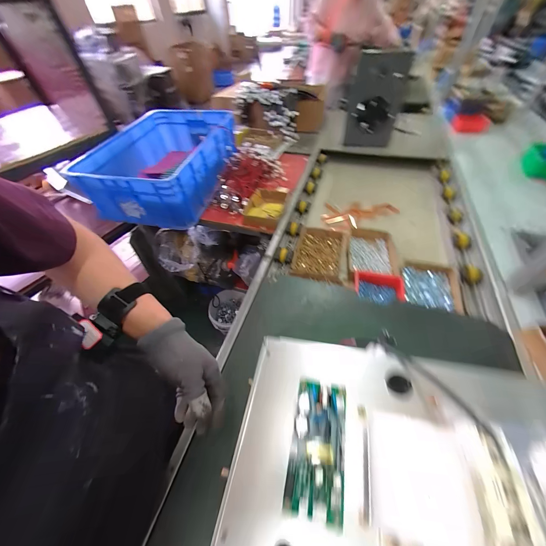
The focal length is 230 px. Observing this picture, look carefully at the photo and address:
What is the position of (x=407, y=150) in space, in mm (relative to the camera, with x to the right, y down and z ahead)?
(687, -623, 1169)

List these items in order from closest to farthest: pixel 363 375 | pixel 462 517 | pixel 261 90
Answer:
pixel 462 517
pixel 363 375
pixel 261 90

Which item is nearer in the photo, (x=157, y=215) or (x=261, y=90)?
(x=157, y=215)

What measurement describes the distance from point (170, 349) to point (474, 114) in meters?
1.925

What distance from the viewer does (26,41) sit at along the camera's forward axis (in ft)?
2.788

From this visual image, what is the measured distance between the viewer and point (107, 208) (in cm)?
85.5

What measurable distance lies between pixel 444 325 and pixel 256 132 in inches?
50.56

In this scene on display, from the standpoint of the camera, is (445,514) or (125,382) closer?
(445,514)

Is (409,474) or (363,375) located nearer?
(409,474)

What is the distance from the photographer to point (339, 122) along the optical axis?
4.426 feet

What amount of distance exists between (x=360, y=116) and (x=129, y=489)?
1.501 m

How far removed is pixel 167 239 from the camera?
4.084 feet

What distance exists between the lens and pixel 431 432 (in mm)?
198

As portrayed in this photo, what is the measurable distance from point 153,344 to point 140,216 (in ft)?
2.348

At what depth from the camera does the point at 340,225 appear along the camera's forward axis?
36.67 inches

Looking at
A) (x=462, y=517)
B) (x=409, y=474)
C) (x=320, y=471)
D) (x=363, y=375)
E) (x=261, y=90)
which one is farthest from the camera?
(x=261, y=90)

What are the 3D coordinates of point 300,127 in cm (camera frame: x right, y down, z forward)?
(16.8, -90.2, 142.3)

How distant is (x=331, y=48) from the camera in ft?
5.416

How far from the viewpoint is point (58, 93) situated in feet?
3.391

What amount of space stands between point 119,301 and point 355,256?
2.344ft

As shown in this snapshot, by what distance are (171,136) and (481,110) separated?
1711 mm

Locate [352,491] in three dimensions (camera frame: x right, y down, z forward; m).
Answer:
(0.083, 0.229, 0.240)

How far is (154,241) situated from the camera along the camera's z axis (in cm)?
117.5
